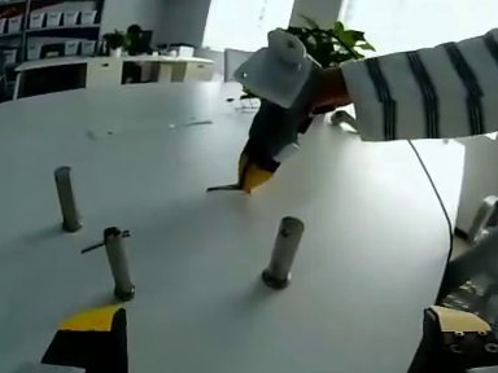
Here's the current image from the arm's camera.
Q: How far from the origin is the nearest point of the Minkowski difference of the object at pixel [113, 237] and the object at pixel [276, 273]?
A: 11 centimeters
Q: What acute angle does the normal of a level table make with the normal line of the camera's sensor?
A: 62°
